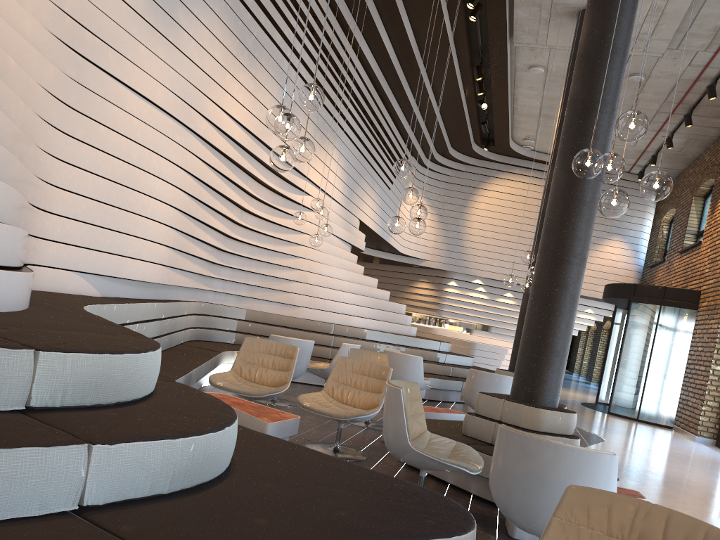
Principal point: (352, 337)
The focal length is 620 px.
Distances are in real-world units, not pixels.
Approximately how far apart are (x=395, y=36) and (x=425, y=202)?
23.0 feet

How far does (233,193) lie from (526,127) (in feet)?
32.3

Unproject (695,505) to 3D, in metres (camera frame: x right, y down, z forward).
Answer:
(3.08, 1.51, 5.58)

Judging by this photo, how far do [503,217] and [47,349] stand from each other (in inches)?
639

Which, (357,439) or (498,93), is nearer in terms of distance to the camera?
(357,439)

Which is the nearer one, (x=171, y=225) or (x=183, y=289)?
(x=171, y=225)

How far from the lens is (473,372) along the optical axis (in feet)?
23.3

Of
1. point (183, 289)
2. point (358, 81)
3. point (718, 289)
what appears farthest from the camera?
point (718, 289)

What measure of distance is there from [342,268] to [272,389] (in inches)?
219

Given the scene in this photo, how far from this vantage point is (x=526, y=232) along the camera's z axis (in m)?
16.8

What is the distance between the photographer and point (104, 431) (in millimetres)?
1644

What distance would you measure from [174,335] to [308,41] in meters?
4.05

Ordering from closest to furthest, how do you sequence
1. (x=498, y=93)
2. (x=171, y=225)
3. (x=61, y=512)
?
1. (x=61, y=512)
2. (x=171, y=225)
3. (x=498, y=93)

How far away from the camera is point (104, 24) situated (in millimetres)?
4317

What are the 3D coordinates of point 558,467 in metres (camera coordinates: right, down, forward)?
(0.91, 0.58, 2.74)

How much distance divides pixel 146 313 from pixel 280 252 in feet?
12.9

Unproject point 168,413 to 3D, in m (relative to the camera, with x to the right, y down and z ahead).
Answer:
(-0.60, 0.25, 2.00)

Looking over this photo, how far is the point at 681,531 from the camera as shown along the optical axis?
1.77 m

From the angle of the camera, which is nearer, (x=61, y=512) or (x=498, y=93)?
(x=61, y=512)

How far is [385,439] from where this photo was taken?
3.93 metres

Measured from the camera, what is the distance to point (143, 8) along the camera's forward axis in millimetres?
4683

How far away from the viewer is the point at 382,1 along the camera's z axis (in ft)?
29.1

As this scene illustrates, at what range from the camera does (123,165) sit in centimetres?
480
